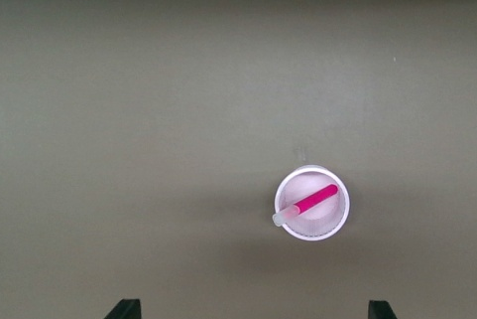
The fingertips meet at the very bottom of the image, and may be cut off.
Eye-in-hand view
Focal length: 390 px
What left-right shift would put the TCP in line with the pink marker (mm)? Reply in plain English.
Answer:
The side-to-side move that centers the gripper on the pink marker is 75 mm right.
Along the viewing direction, how far away is the pink marker (mm)? Reply in plain English.
Answer:
The pink marker appears at a camera distance of 515 mm.
